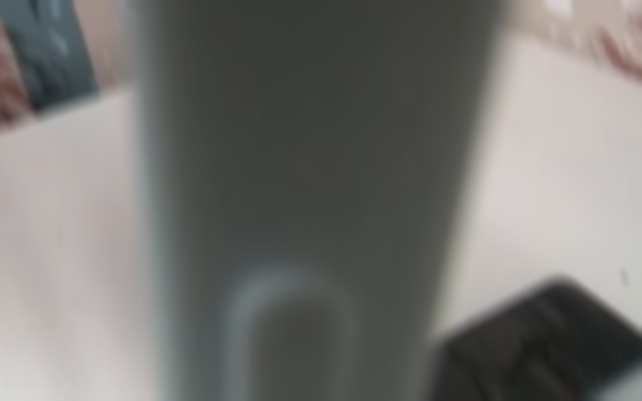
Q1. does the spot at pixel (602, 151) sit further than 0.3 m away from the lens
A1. Yes.

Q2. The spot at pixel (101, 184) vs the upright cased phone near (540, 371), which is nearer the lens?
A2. The upright cased phone near (540, 371).

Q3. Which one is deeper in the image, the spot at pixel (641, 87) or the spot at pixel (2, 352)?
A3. The spot at pixel (641, 87).

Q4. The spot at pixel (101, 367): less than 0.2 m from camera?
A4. No.

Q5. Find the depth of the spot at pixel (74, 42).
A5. About 0.663 m.

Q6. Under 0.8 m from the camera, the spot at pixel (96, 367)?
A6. Yes.

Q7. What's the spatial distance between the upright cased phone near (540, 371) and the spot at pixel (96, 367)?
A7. About 0.274 m.

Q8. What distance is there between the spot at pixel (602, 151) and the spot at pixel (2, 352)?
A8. About 0.510 m.

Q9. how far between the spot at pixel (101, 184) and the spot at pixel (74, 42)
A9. About 0.257 m.

